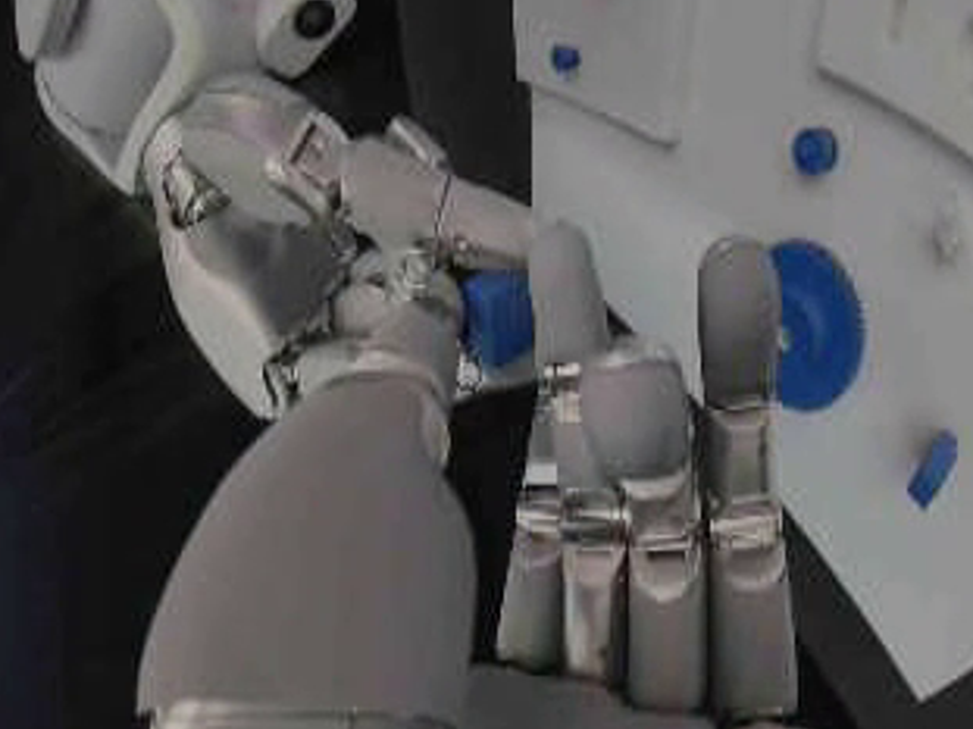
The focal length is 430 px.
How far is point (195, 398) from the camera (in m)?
0.941
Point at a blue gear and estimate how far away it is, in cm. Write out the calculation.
Pixel: (824, 333)
Edges: (818, 244), (822, 407)
Size in pixels = √((822 - 818)² + (407 - 244)²) = 163 px
Physical size ≈ 4.7 cm
Depth = focal length · physical size / size in pixels = 430 · 4.7 / 163 = 12.4 cm
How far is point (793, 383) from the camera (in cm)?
13.8
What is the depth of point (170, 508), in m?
0.752
